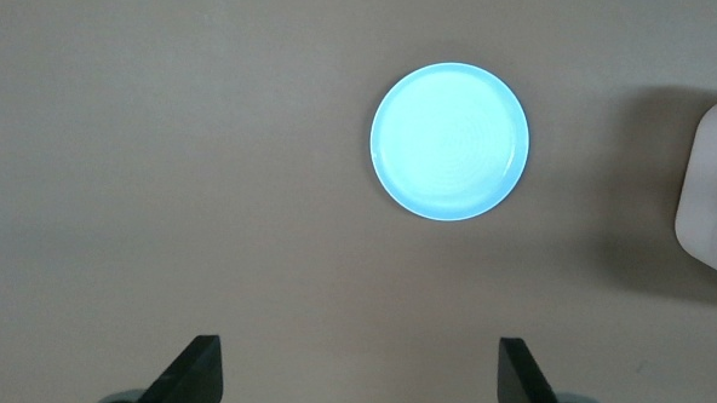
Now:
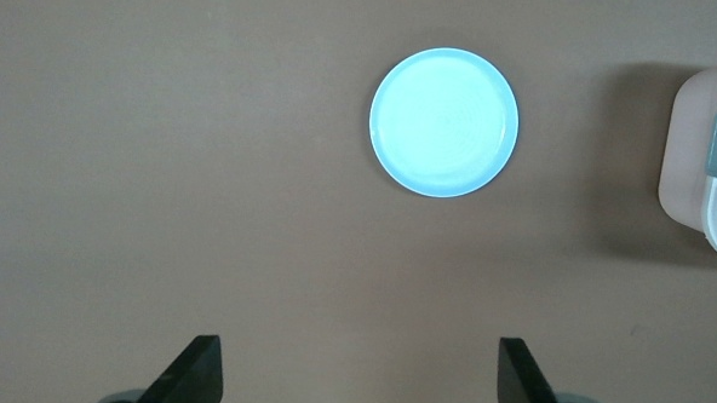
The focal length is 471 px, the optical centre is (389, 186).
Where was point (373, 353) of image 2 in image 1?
[365, 378]
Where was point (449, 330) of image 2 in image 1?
[446, 358]
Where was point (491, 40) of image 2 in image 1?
[503, 55]
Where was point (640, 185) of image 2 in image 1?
[655, 216]
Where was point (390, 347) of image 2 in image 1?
[383, 373]
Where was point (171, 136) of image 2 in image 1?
[163, 143]
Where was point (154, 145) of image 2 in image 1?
[145, 153]
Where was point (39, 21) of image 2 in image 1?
[29, 18]
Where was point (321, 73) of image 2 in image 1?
[322, 83]
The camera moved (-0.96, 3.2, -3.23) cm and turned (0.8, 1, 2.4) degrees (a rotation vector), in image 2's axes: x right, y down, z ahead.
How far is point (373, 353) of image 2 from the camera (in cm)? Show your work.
In image 1: (365, 378)
Lens distortion: small
With the camera's turn undone = (365, 378) rotated by (-0.8, -1, -2.4) degrees = (365, 387)
Disparity in y = 387 - 353 = 34 px
Pixels from centre = 387 - 186 = 201 px
Depth = (focal length × move down - pixels from centre × move ahead) / disparity = (471 × 3.2 - 201 × (-3.23)) / 34 = (1507.2 - (-649.23)) / 34 = 2156.43 / 34 = 63.4 cm
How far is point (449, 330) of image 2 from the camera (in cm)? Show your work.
In image 1: (446, 358)
Lens distortion: small
With the camera's turn undone = (446, 358) rotated by (-0.8, -1, -2.4) degrees = (445, 363)
Disparity in y = 363 - 330 = 33 px
Pixels from centre = 363 - 186 = 177 px
Depth = (focal length × move down - pixels from centre × move ahead) / disparity = (471 × 3.2 - 177 × (-3.23)) / 33 = (1507.2 - (-571.71)) / 33 = 2078.91 / 33 = 63.0 cm
